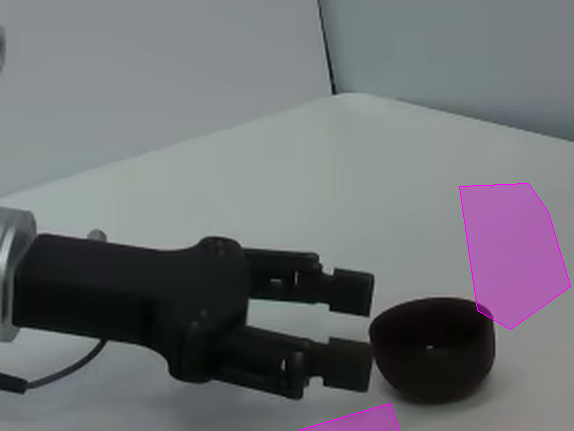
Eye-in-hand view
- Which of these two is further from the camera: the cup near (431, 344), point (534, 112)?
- Point (534, 112).
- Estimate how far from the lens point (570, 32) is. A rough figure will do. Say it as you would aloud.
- Seven hundred ninety-four millimetres.
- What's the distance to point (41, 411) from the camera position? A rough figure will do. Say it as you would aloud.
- Five hundred sixty-six millimetres.
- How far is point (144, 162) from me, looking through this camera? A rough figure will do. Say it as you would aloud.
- Nine hundred thirty millimetres.
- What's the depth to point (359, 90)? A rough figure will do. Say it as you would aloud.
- One thousand eleven millimetres.
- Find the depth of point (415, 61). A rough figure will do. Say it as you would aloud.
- Nine hundred thirty-six millimetres.
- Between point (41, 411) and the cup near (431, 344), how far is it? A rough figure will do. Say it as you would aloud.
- One hundred eighty millimetres.
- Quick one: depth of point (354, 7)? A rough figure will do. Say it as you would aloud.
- Nine hundred seventy-six millimetres.
